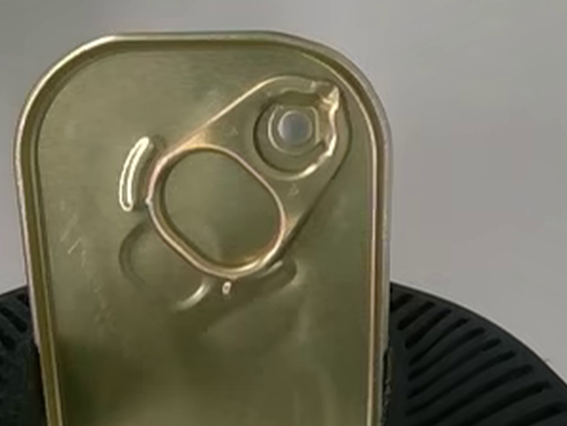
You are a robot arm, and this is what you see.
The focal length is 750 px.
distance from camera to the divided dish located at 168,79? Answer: Divided dish not visible
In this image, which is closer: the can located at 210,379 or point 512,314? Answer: The can located at 210,379
